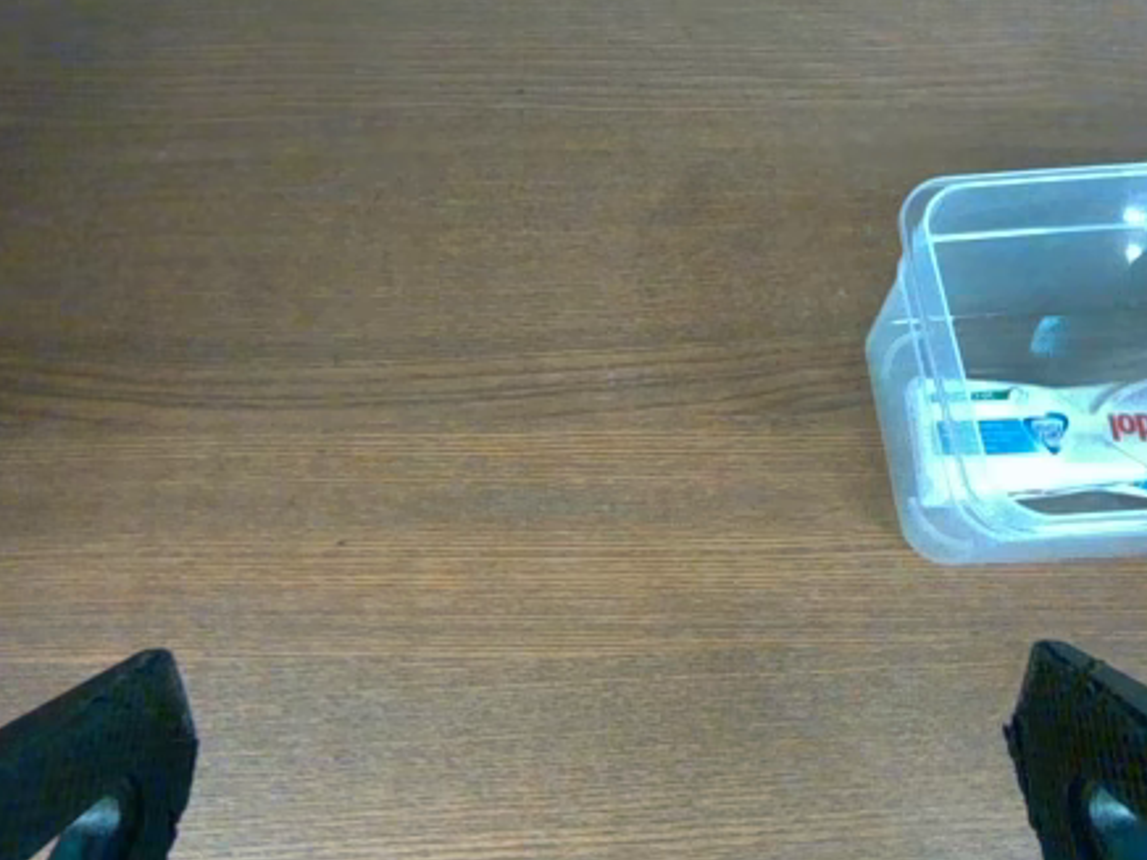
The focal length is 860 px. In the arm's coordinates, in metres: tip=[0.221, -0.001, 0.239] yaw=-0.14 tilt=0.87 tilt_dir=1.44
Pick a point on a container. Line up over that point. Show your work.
Container: pixel (1072, 266)
Where the gripper would land: (608, 742)
Error right in the image ≈ 0.195 m
Error up in the image ≈ 0.188 m
Image right, in the arm's axes = (cos(yaw), sin(yaw)) = (cos(-0.14), sin(-0.14)) = (0.990, -0.140)
Image up, in the arm's axes = (-sin(yaw), cos(yaw)) = (0.140, 0.990)
Move = error right * image right + error up * image up = 0.195 * (0.990, -0.140) + 0.188 * (0.140, 0.990) = (0.219, 0.159) m
Goal = tip + move = (0.221, -0.001) + (0.219, 0.159) = (0.440, 0.158) m
Length of the move = sqrt(0.219^2 + 0.159^2) = 0.271 m
Lined up to begin with (within 0.02 m)? 0.271 >= 0.02, so no
